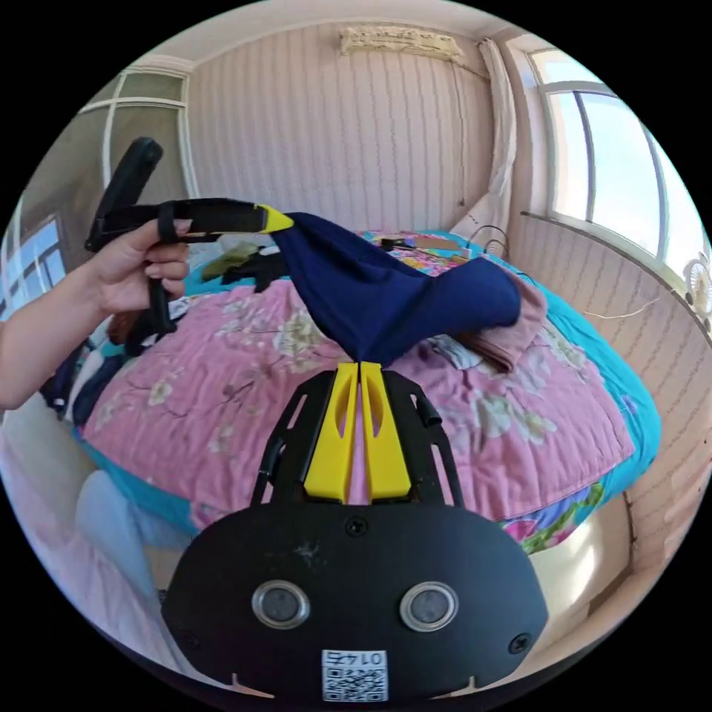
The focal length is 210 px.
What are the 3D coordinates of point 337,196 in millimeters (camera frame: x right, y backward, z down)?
(-120, -1301, -1274)

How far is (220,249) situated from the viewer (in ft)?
4.790

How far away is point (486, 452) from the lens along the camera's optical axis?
227 mm

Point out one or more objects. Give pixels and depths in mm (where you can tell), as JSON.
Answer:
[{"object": "navy garment", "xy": [386, 304]}, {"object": "pink floral quilt", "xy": [222, 400], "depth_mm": 331}]

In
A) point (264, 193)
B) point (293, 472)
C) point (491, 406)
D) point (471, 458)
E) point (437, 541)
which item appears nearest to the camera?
point (437, 541)

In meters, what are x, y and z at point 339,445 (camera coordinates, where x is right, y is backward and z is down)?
(-0.005, -0.072, 0.030)

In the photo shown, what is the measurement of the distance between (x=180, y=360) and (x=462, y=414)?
620mm

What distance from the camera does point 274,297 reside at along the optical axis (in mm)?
602

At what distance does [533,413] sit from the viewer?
24.7 centimetres

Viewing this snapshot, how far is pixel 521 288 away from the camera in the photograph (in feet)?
1.321

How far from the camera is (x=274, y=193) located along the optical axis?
124.2cm

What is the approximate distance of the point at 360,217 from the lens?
1.417m

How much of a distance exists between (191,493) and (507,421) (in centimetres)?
47.1

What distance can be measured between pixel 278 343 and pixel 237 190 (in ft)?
5.616

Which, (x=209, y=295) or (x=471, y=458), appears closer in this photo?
(x=471, y=458)

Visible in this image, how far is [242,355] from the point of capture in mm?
431

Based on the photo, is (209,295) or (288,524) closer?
(288,524)

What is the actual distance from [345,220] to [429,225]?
0.684 m
